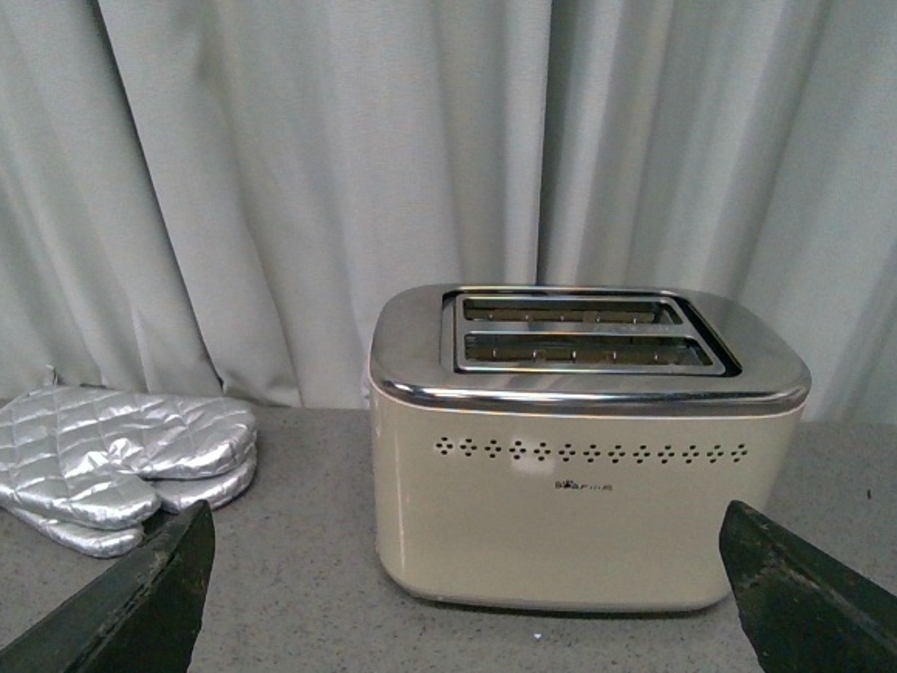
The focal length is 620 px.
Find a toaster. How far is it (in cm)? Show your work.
Pixel: (590, 494)
Opposite edges: (374, 444), (785, 455)
Size in pixels = sqrt((785 - 374)^2 + (455 - 444)^2) = 411 px
Physical size ≈ 22.7 cm
Depth = focal length * physical size / size in pixels = 620 * 22.7 / 411 = 34.2 cm
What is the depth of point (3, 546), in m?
0.47
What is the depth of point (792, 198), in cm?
53.7
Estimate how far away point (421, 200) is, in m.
0.51
